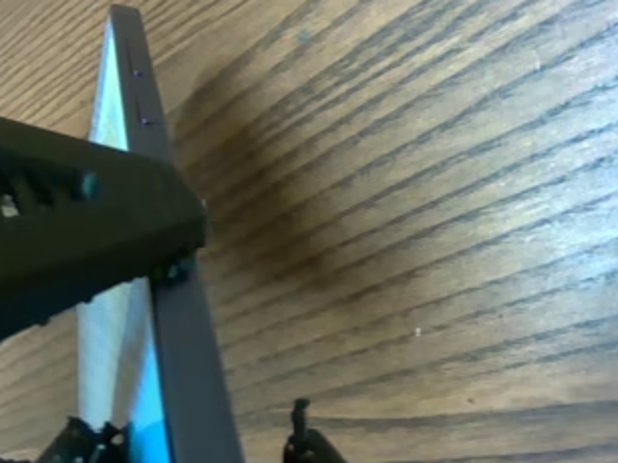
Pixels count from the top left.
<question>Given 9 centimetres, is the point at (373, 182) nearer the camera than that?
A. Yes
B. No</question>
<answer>B</answer>
